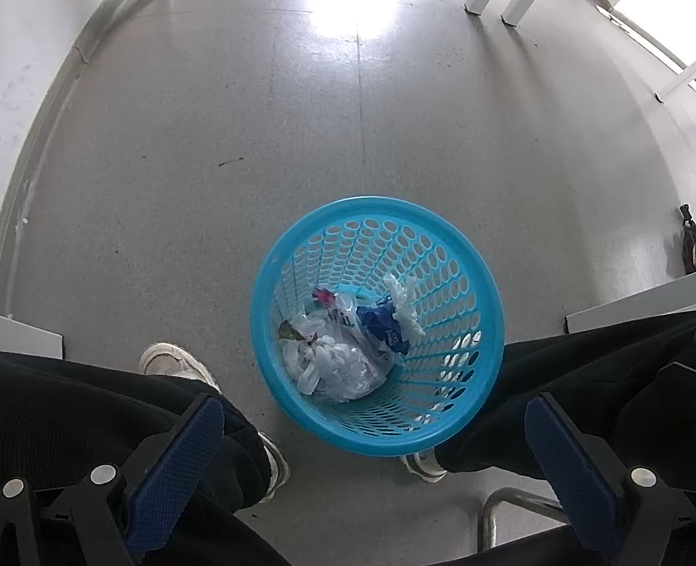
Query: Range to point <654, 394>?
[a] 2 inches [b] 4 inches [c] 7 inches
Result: c
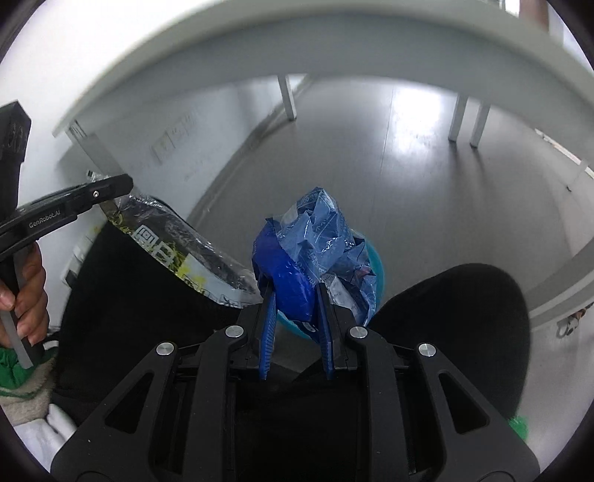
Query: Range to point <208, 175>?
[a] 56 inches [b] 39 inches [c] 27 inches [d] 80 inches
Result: b
